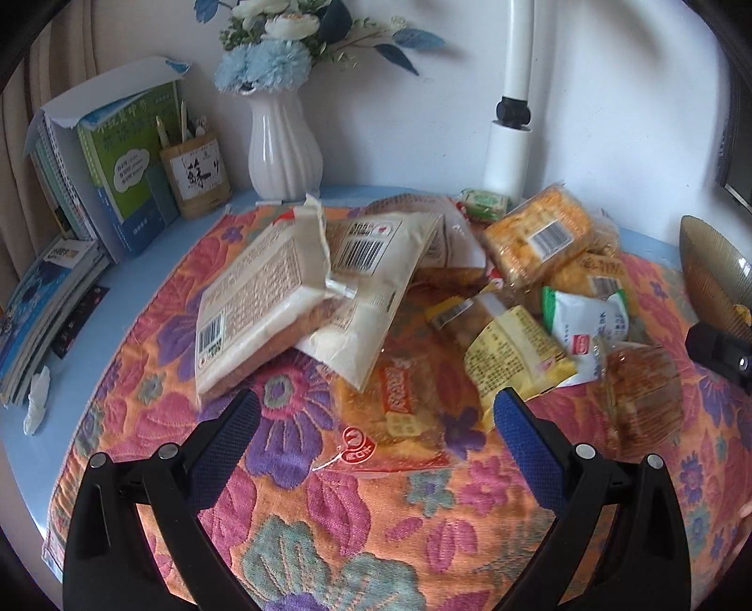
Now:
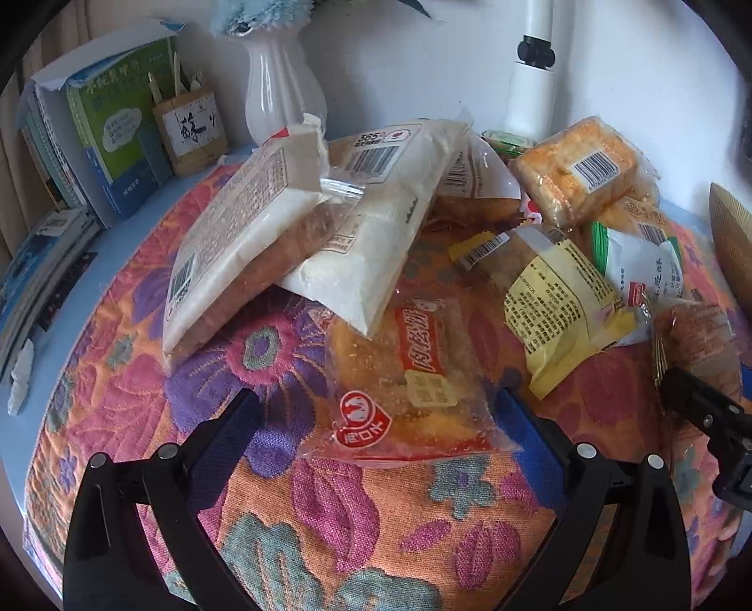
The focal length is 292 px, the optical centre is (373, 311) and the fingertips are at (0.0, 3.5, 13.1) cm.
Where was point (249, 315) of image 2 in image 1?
[266, 364]
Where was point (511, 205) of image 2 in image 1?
[476, 272]
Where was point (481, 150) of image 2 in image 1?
[455, 223]
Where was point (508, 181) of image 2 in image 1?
[475, 251]
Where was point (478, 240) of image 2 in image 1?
[448, 304]
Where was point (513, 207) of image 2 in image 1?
[478, 274]
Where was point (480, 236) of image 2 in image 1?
[450, 300]
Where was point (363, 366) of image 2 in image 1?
[357, 409]
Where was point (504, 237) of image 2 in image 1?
[468, 302]
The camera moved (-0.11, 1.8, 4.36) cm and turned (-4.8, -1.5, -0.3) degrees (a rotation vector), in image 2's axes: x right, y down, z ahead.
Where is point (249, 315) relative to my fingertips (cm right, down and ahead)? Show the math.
In image 1: (266, 364)
Lens distortion: small
Corrected for the turn = (266, 364) rotated by (4.8, 1.5, 0.3) degrees = (276, 338)
Disparity in x = 276 - 249 = 27 px
Pixels from centre = 276 - 373 = -97 px
Depth = (focal length * move right - pixels from centre * move ahead) / disparity = (292 * (-0.11) - (-97) * 4.36) / 27 = (-32.12 - (-422.92)) / 27 = 390.8 / 27 = 14.5 cm
Right of the camera ≈ -6.6 cm
Down from the camera ≈ 0.2 cm
From the fingertips = (right, down, depth) - fingertips = (-6.6, 0.2, 14.5) - (0.0, 3.5, 13.1) = (-6.6, -3.3, 1.4) cm
Would the fingertips close on that exact spot? no
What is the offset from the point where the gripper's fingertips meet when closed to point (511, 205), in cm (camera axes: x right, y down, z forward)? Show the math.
In image 1: (476, 272)
Lens distortion: too large to triangulate
Depth ≈ 14.6 cm
Right of the camera ≈ 7.9 cm
Down from the camera ≈ -6.1 cm
From the fingertips = (right, down, depth) - fingertips = (7.9, -6.1, 14.6) - (0.0, 3.5, 13.1) = (7.9, -9.6, 1.5) cm
Would the fingertips close on that exact spot? no
